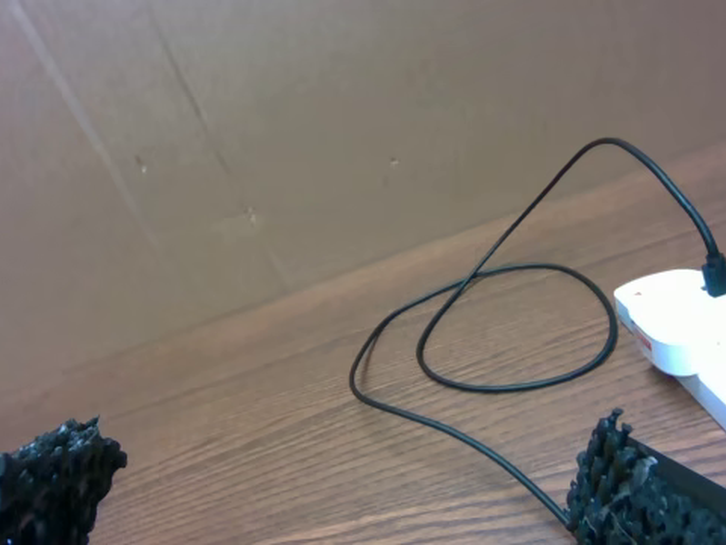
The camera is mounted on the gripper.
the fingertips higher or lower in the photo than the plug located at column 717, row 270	lower
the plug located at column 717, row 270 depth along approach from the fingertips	17 cm
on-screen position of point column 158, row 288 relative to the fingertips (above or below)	above
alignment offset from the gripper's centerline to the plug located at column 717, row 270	20 cm to the right, 4 cm down
